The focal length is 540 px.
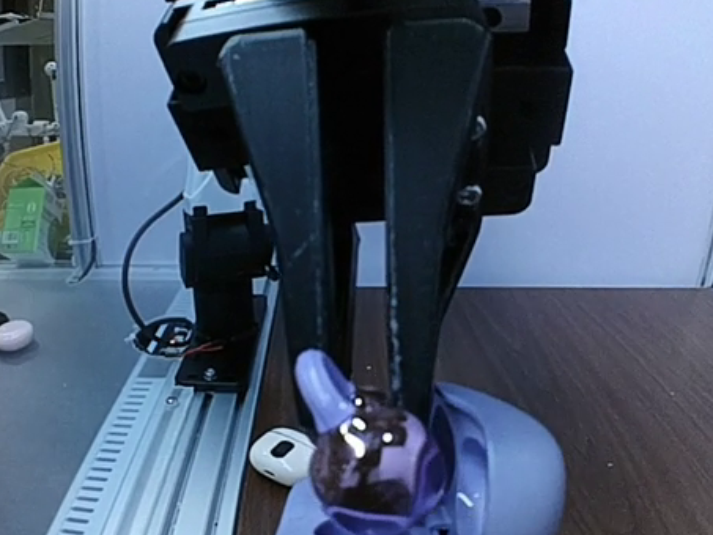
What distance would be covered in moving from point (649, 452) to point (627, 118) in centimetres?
51.1

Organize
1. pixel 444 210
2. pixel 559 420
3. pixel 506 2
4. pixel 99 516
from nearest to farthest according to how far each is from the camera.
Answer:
pixel 444 210 < pixel 506 2 < pixel 99 516 < pixel 559 420

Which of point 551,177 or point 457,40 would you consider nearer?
point 457,40

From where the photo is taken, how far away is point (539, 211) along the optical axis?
2.442ft

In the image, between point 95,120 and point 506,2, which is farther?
point 95,120

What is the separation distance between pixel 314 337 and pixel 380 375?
43.2 centimetres

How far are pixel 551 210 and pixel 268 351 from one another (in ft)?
1.51

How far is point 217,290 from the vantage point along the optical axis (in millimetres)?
509

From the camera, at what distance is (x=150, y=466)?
0.36 metres

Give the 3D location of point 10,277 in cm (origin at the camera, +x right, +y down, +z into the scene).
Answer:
(-52.2, 1.2, 68.9)

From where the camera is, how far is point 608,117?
698 mm

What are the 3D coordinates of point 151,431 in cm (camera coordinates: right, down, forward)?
(-16.8, 13.5, 40.2)

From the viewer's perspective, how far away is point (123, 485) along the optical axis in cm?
34.2

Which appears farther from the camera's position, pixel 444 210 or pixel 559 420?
pixel 559 420

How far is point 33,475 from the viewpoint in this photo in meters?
0.34

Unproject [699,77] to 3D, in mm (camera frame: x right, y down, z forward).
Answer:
(535, -299, 680)

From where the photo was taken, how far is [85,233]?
2.316 feet

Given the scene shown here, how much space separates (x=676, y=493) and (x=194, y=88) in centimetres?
42.6

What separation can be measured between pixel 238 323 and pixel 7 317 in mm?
293

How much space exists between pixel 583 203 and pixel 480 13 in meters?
0.72

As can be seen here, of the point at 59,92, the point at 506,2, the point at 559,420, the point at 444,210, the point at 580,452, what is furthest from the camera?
the point at 59,92

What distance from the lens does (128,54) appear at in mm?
635

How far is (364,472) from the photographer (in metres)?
0.07
